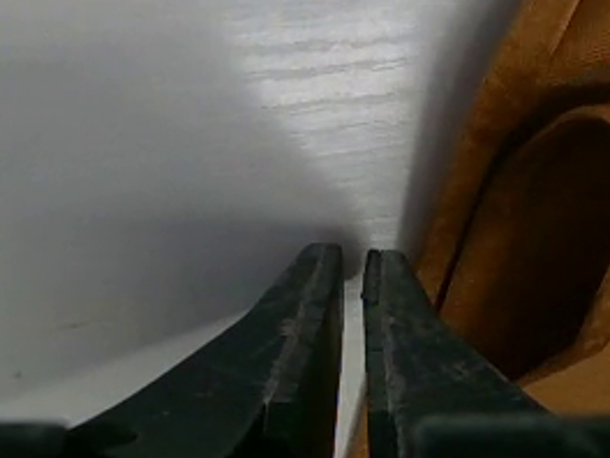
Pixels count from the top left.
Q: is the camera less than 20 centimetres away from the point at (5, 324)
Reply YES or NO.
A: YES
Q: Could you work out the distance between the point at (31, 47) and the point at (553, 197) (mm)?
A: 85 millimetres
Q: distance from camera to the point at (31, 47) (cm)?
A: 11.8 centimetres
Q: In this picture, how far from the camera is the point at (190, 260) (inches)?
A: 5.5 inches
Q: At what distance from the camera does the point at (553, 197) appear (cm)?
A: 14.9 centimetres
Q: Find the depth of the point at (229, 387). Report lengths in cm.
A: 9.2 centimetres
